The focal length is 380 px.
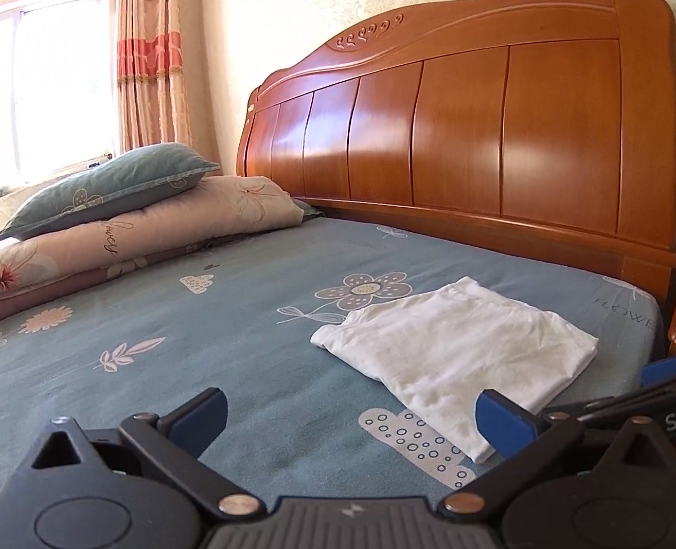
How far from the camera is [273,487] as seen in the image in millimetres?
281

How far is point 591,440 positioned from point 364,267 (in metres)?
0.695

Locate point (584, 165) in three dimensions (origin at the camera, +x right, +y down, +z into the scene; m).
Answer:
(0.450, -0.210, 0.581)

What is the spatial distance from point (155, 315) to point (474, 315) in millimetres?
541

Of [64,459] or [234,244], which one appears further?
[234,244]

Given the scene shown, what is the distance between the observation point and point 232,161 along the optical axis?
2.340 meters

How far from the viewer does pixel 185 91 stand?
2258 mm

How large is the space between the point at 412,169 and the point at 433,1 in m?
0.573

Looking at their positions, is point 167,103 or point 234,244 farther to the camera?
point 167,103

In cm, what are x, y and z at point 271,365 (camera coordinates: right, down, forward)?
(-8.2, 11.1, 45.7)

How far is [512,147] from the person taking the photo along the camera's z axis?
2.311 ft

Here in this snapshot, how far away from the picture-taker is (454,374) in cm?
36.3

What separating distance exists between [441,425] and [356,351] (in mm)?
140

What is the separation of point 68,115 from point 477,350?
281.6cm

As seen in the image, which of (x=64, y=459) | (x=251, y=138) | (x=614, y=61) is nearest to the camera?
(x=64, y=459)

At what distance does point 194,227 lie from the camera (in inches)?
40.59

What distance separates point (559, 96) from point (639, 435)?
0.755m

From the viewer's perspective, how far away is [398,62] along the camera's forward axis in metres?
0.960

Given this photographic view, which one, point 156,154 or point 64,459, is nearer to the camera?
point 64,459

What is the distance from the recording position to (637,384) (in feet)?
1.065

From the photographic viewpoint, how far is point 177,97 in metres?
2.186

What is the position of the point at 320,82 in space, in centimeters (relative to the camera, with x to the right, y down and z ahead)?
(-6.7, -69.8, 126.8)

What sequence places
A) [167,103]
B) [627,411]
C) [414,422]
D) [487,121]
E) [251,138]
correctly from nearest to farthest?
1. [627,411]
2. [414,422]
3. [487,121]
4. [251,138]
5. [167,103]
